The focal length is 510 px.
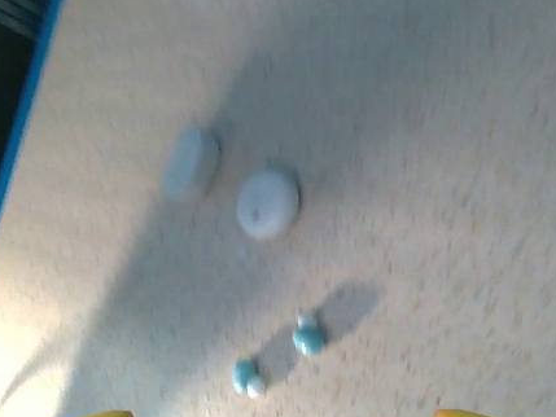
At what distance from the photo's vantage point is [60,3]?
73.7 centimetres

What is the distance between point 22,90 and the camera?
75.0cm

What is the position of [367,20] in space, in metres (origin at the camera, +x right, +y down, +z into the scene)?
(0.062, -0.130, 0.360)

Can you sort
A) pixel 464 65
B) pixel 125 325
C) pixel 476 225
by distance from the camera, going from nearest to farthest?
1. pixel 476 225
2. pixel 464 65
3. pixel 125 325

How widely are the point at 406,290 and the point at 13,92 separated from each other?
0.68 m

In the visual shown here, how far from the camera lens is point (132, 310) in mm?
445

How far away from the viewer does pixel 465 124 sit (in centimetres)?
29.4

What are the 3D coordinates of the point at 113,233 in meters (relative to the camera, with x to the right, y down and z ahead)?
(-0.161, 0.025, 0.493)

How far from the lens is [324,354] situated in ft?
1.02

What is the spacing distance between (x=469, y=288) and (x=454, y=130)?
9.3cm

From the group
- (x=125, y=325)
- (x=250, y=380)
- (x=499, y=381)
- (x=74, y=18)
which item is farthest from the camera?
(x=74, y=18)

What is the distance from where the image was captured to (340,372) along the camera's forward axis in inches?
11.87

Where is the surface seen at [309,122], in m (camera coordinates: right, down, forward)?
(0.022, -0.061, 0.370)

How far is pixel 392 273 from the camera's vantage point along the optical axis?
298 mm

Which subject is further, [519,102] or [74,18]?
[74,18]

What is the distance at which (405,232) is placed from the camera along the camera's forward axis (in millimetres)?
300

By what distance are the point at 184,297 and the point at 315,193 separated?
0.466 ft

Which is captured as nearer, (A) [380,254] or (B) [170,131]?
(A) [380,254]

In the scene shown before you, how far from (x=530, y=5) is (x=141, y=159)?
0.35 m

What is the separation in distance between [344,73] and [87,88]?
36.4 cm

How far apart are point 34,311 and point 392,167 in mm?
442

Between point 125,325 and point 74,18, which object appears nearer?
point 125,325

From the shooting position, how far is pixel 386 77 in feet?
1.11
